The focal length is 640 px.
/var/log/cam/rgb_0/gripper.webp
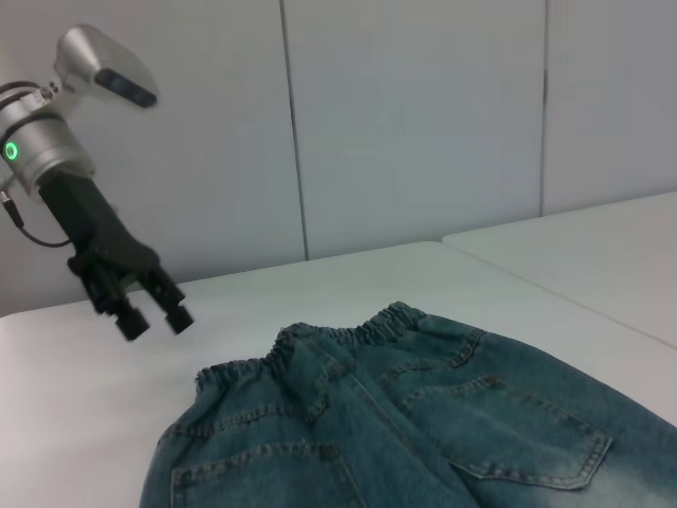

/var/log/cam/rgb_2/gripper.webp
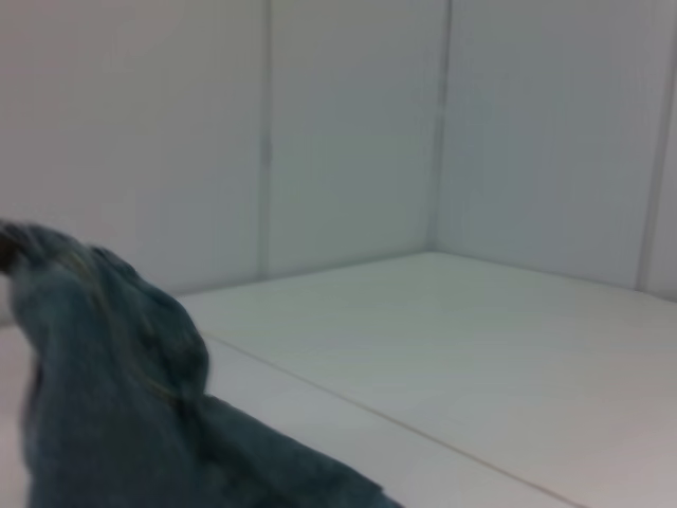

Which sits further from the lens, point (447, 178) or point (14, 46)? point (447, 178)
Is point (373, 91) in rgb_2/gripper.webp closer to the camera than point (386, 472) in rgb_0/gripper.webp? no
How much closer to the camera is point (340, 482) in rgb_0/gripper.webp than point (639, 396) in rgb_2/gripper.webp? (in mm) 174
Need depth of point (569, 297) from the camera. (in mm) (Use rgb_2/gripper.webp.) 908
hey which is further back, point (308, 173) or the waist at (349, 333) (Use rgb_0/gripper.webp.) point (308, 173)
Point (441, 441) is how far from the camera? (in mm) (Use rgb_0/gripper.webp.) 422
